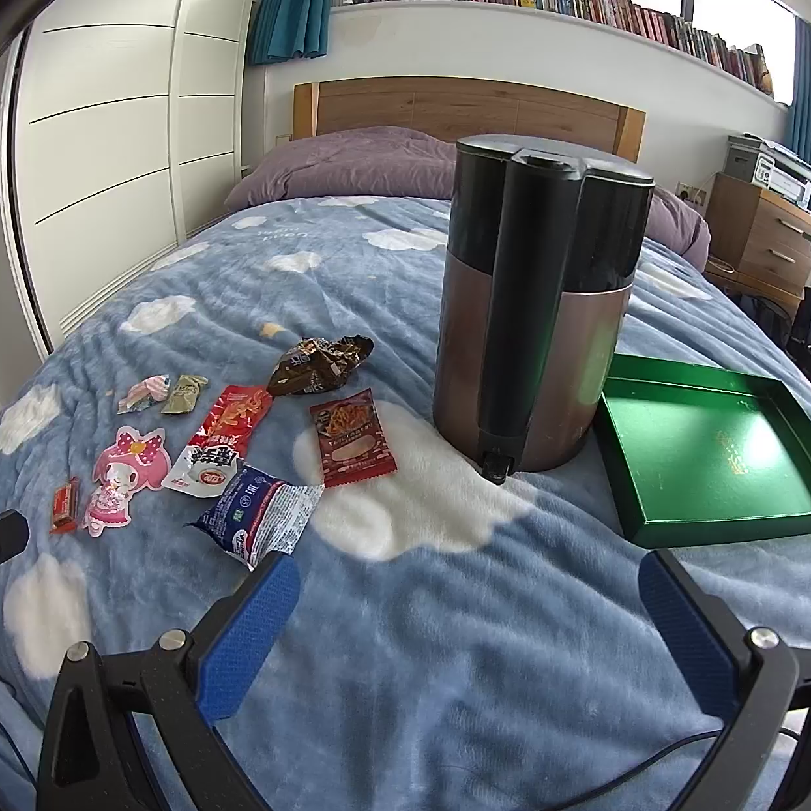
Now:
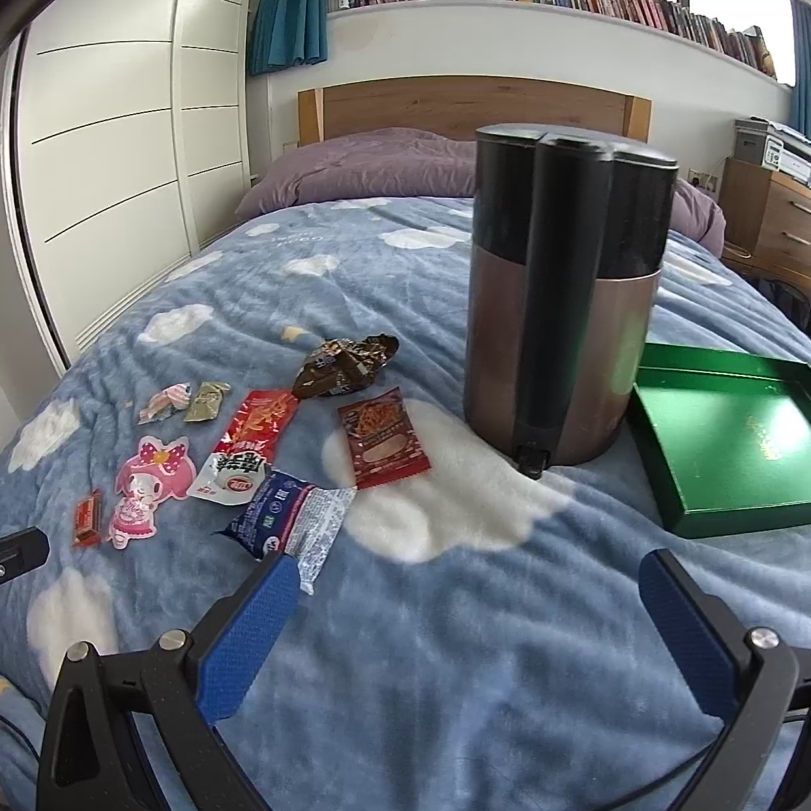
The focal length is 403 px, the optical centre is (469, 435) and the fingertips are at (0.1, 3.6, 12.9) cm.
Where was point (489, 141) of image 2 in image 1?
[468, 153]
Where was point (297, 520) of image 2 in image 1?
[265, 515]
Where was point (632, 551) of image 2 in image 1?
[591, 560]
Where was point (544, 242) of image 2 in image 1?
[510, 255]
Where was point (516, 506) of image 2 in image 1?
[477, 511]
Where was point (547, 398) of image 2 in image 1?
[509, 407]
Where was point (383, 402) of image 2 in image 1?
[354, 403]
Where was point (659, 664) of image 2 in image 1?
[613, 670]
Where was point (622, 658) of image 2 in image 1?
[576, 662]
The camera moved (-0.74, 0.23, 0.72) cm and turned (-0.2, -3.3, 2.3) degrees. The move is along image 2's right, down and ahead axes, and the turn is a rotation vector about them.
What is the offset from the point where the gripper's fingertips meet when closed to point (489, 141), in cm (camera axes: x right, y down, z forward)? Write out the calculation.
In image 1: (468, 153)
Lens distortion: too large to triangulate
Depth by eye ≈ 16.6 cm
Right of the camera ≈ 1.0 cm
Down from the camera ≈ -15.1 cm
From the fingertips = (right, down, depth) - fingertips = (1.0, -15.1, 16.6) - (0.1, 3.6, 12.9) = (0.9, -18.7, 3.7) cm
Would closing now pinch that exact spot? no
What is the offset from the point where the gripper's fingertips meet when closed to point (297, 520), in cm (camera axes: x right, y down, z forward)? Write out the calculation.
In image 1: (265, 515)
Lens distortion: too large to triangulate
Depth by eye ≈ 22.7 cm
Right of the camera ≈ -10.6 cm
Down from the camera ≈ 5.2 cm
From the fingertips = (right, down, depth) - fingertips = (-10.6, 5.2, 22.7) - (0.1, 3.6, 12.9) = (-10.7, 1.6, 9.8) cm
Would closing now pinch that exact spot? no
